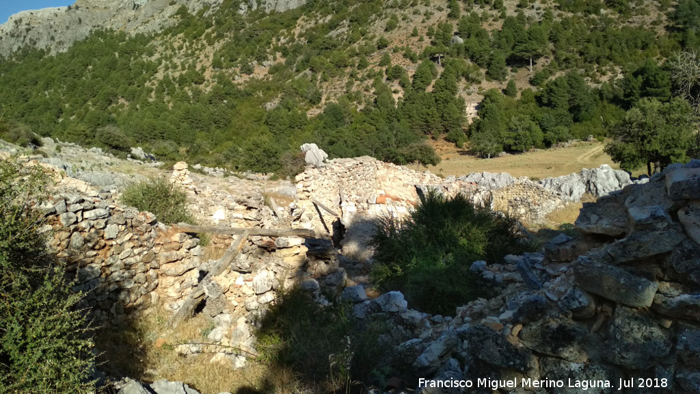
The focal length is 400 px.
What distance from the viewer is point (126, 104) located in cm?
5384

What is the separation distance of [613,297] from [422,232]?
5.38m

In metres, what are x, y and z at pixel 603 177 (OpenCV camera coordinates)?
(11.52, -0.89, 18.05)

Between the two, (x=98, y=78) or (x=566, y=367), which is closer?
(x=566, y=367)

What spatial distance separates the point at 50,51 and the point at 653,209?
94.9 metres

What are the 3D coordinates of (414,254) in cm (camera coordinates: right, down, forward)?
(127, 114, 782)

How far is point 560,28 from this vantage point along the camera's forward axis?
53.1 m

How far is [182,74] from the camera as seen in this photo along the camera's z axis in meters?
56.9

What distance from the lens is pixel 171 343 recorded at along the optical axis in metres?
5.14

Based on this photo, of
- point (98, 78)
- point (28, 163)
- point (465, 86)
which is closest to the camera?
point (28, 163)

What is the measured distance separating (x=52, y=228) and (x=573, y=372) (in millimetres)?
5936

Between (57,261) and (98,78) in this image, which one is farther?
(98,78)

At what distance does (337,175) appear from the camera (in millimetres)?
13367

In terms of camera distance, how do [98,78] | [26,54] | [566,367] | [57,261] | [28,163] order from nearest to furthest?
[566,367] < [57,261] < [28,163] < [98,78] < [26,54]

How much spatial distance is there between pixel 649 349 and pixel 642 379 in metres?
0.25

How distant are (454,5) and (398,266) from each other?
205ft

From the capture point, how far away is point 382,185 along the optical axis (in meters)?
12.5

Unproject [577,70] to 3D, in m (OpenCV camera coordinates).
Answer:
(27.68, -15.36, 48.31)

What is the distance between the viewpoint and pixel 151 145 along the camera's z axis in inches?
1513

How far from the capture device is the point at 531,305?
3.35 meters

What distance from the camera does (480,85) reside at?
5075 centimetres

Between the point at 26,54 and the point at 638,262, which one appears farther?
the point at 26,54

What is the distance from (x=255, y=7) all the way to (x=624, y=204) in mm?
82952
